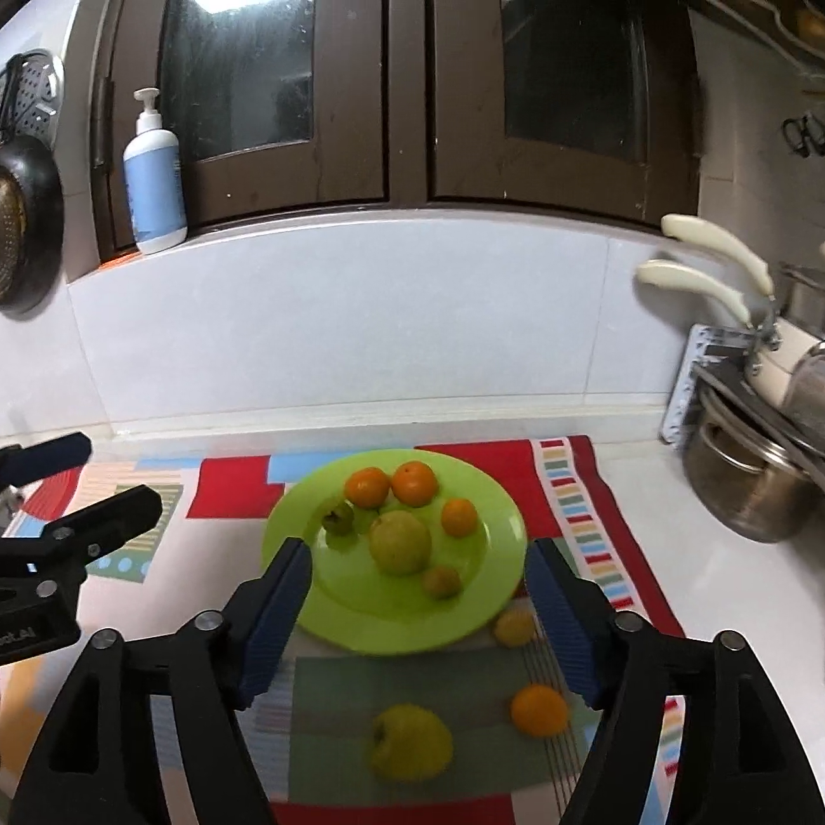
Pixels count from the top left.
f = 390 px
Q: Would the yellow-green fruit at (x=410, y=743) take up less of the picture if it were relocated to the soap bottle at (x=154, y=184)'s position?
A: Yes
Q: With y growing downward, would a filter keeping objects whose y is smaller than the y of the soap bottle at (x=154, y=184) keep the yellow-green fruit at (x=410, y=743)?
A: No
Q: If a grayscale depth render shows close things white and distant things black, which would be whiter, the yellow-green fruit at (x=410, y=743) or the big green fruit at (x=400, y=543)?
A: The yellow-green fruit
